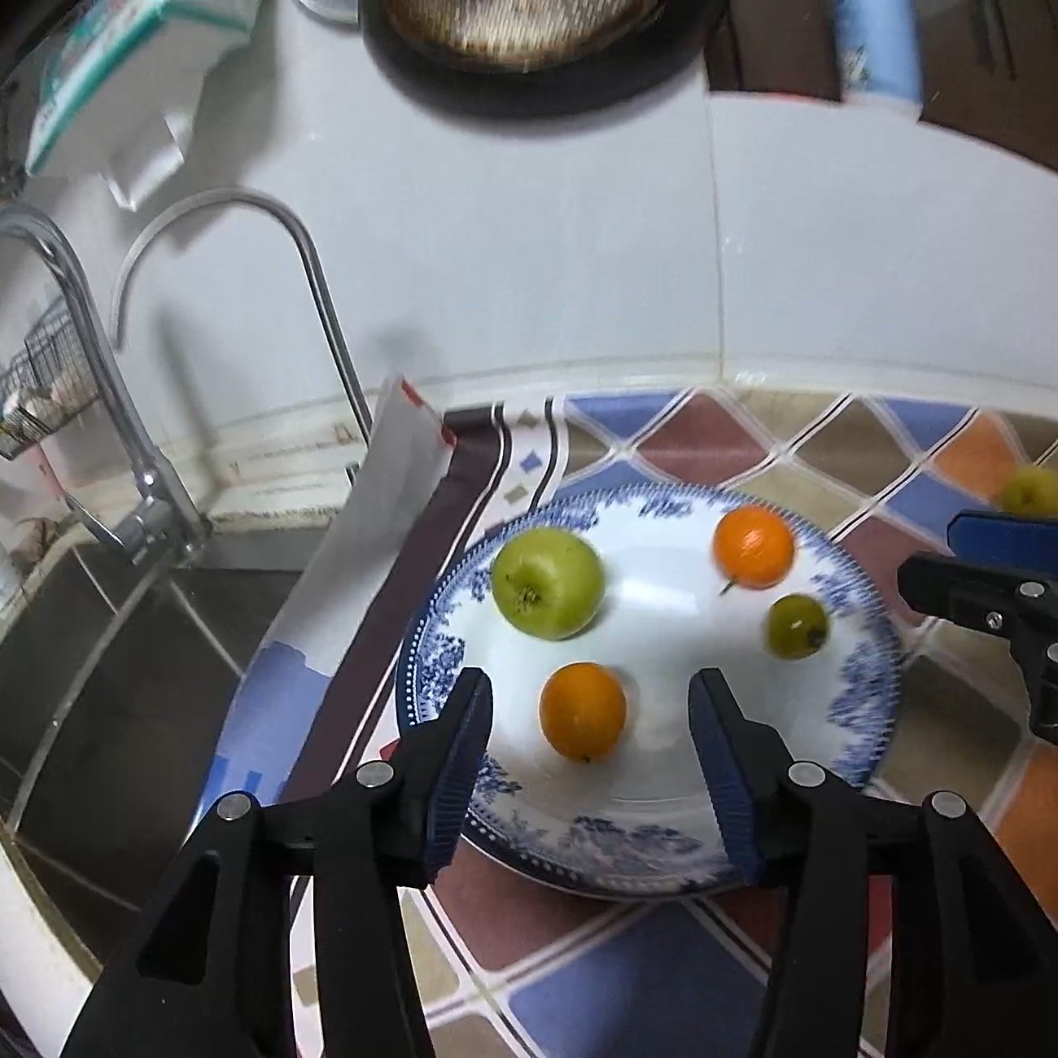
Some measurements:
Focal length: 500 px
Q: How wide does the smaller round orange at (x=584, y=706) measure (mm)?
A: 31 mm
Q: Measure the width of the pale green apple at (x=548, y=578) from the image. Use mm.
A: 48 mm
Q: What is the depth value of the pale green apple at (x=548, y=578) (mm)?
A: 203 mm
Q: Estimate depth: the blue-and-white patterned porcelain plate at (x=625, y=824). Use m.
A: 0.152 m
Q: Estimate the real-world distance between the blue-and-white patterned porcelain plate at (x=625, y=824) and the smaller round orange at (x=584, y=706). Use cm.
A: 4.4 cm
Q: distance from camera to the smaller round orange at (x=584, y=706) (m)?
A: 0.166 m
